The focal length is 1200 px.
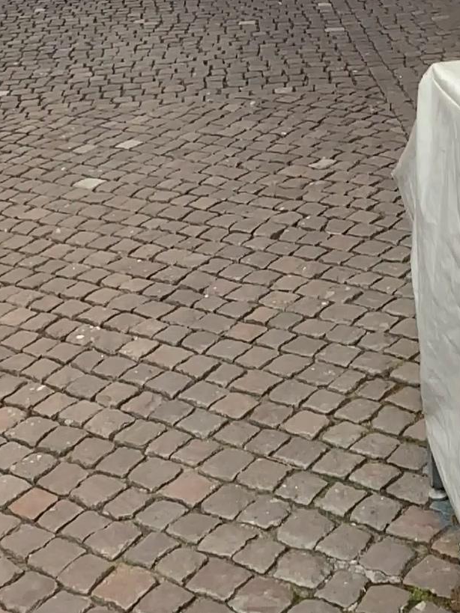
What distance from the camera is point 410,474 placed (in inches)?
99.9

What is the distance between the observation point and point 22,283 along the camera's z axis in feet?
12.2

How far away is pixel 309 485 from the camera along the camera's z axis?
2545 millimetres

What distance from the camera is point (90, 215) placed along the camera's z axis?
13.7 ft

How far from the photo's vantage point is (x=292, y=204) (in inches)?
161

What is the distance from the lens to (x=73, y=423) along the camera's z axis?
2912mm

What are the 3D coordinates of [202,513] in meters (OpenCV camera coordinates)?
(-0.06, 0.43, 2.51)

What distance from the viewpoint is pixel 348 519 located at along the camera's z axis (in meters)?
2.42

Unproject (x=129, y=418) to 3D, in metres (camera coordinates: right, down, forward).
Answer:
(-0.24, 0.27, 2.90)

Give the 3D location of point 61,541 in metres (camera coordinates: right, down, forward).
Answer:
(-0.35, 0.48, 2.48)

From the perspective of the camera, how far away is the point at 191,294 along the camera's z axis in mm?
3502

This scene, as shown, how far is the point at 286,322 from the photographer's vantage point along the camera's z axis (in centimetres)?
328
